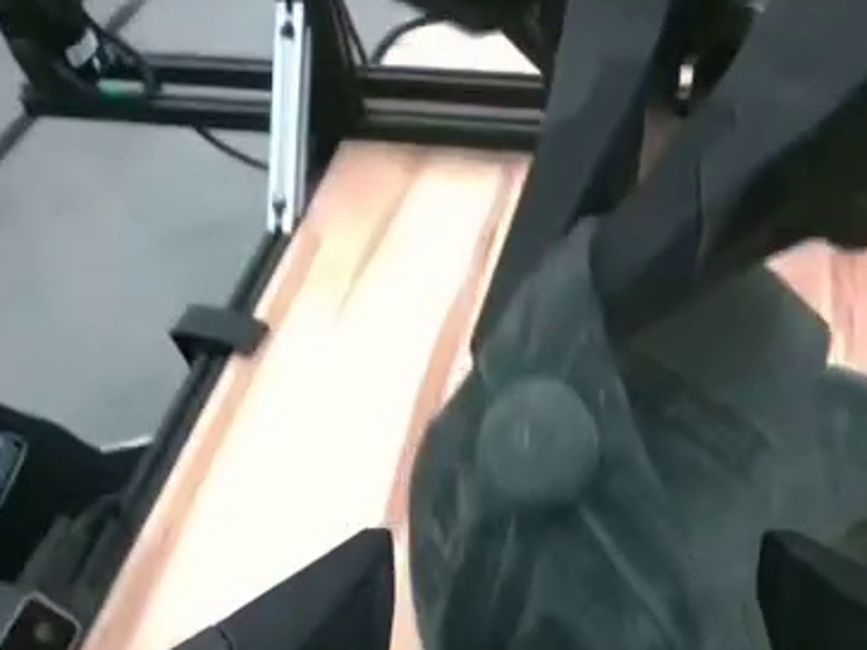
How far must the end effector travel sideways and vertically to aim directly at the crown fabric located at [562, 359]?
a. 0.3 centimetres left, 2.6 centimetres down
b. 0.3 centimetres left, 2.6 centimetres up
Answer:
b
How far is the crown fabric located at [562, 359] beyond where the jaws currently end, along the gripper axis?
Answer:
0.8 centimetres.
